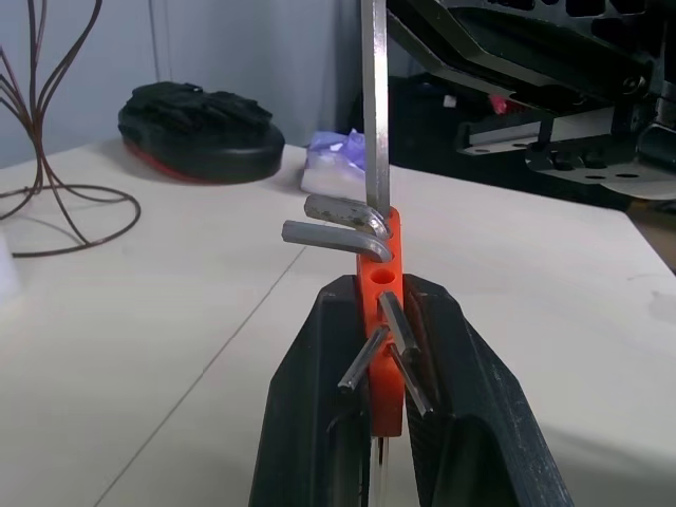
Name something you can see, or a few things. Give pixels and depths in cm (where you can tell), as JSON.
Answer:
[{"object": "key", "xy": [375, 106]}, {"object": "holder", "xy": [379, 317], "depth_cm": 7.6}]

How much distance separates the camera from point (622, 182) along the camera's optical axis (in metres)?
0.120

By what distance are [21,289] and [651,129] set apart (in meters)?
0.372

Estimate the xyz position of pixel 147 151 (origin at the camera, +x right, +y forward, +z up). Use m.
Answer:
(-0.239, 0.521, 0.132)

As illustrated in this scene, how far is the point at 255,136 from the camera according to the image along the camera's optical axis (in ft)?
1.811

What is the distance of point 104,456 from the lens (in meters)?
0.206

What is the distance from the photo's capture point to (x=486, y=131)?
0.156 m

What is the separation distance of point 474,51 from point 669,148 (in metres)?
0.054

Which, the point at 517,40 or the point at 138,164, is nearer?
the point at 517,40

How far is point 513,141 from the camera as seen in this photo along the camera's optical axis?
0.145 m

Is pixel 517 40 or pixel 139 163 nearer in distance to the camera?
pixel 517 40

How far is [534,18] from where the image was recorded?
3.52 inches

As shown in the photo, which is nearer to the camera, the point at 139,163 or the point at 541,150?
the point at 541,150

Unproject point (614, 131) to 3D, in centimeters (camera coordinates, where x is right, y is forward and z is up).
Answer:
(6.9, 10.2, 3.1)

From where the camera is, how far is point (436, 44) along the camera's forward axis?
93mm

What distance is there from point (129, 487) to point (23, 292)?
0.636 feet

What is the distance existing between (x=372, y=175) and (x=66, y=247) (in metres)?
0.368

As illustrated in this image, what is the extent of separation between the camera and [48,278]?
32.3cm
